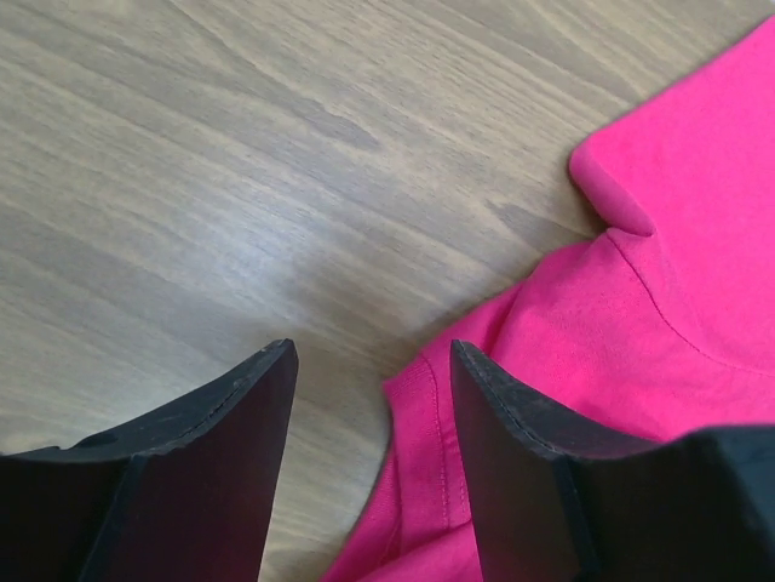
The pink cloth located at (642,326): how far in front of the fingers, along the direction the hand points?
2.4 centimeters
Is the pink cloth located at (642,326) to the gripper's left or to its right?
A. left
B. right
B
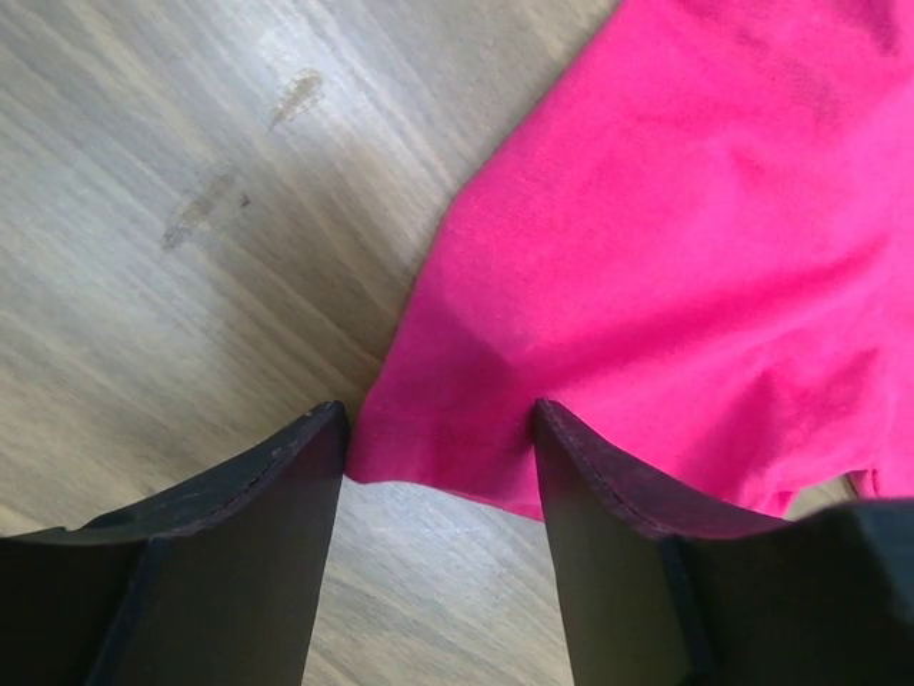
The pink cloth located at (677,260): how far in front of the fingers, along the direction the hand points?
A. 3.5 centimeters
B. 2.1 centimeters
A
Is the pink cloth located at (677,260) to the gripper's left or to its right?
A. left
B. right
B
